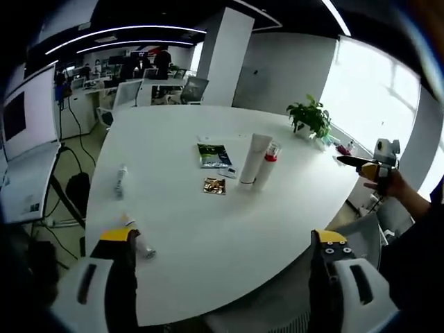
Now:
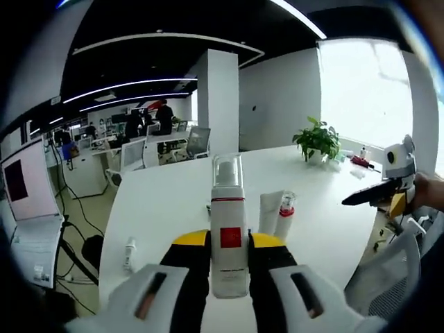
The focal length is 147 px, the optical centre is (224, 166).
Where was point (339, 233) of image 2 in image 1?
[311, 198]
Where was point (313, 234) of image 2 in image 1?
[287, 190]
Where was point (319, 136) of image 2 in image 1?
[312, 113]
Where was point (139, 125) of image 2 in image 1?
[136, 68]
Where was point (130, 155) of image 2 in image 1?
[124, 94]
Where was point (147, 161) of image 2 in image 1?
[140, 103]
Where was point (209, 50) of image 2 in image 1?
[226, 8]
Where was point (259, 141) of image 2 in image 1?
[253, 104]
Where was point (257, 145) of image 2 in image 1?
[250, 107]
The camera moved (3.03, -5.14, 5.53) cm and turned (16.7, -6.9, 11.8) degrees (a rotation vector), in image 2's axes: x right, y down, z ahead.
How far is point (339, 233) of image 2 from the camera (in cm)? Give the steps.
In image 1: (311, 198)
Lens distortion: too large to triangulate
Depth by eye ≈ 34.2 cm
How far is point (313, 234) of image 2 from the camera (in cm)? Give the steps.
In image 1: (287, 190)
Lens distortion: too large to triangulate
Depth by eye ≈ 37.0 cm
